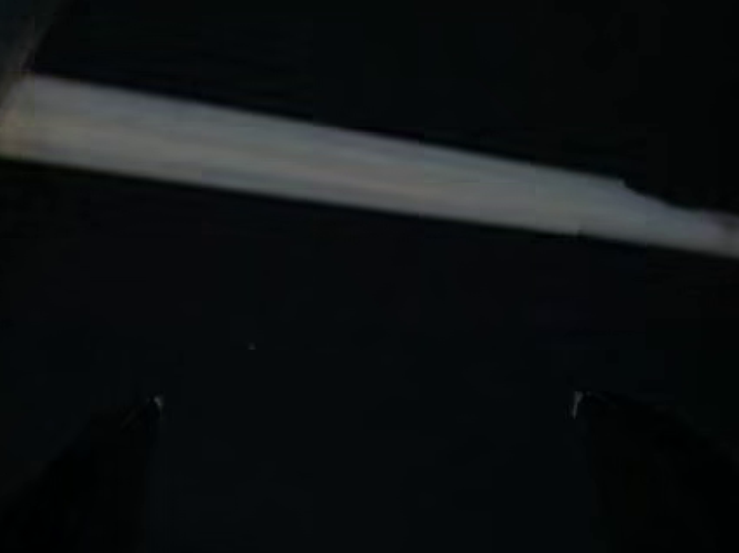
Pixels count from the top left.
| the spot at pixel (x=459, y=186) depth value | 343 mm |
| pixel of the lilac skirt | no lilac skirt in view |
| camera-to-spot at pixel (x=39, y=209) distance | 281 mm |
| pale strip (x, y) | (x=418, y=181) |
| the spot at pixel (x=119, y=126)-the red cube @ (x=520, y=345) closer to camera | no red cube in this image |
